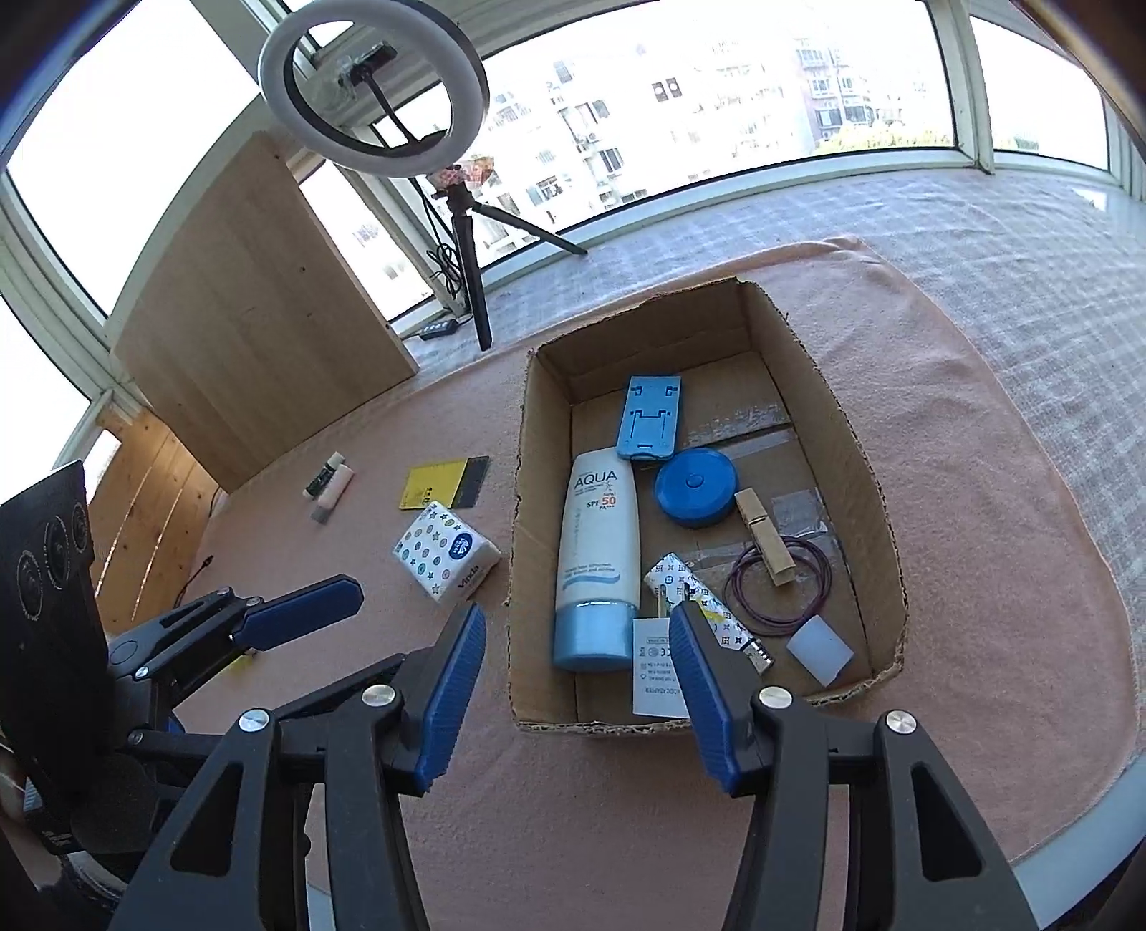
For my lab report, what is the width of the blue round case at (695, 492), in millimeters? roughly 50 millimeters
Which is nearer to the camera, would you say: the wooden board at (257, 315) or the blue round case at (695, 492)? The nearer one is the blue round case.
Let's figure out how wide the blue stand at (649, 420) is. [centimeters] The blue stand at (649, 420): about 3.8 centimeters.
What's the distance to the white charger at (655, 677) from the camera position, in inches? It's 7.3 inches away.
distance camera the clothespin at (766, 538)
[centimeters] 21.0 centimeters, roughly.
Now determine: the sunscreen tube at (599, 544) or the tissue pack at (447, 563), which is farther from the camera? Looks like the tissue pack.
